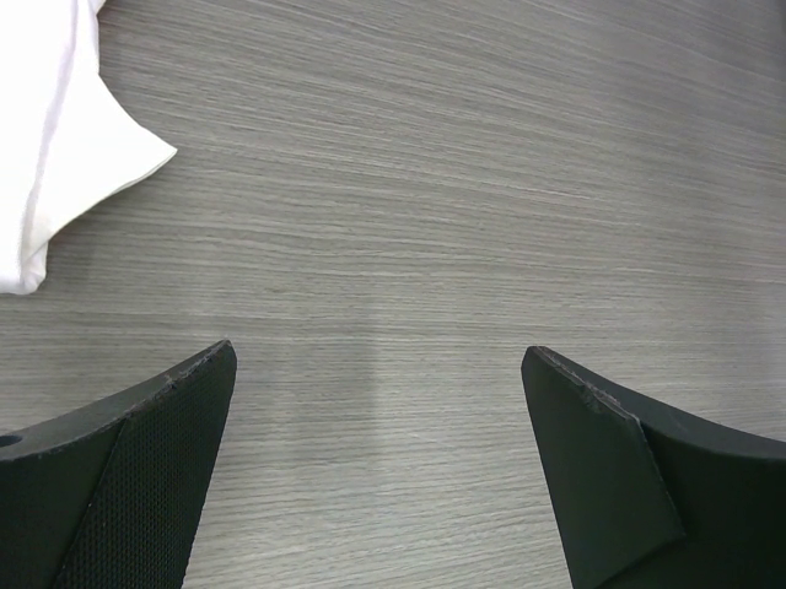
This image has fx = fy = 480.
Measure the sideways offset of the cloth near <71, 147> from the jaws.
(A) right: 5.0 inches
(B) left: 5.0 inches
(B)
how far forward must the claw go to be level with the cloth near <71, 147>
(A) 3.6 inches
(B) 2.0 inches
(A)
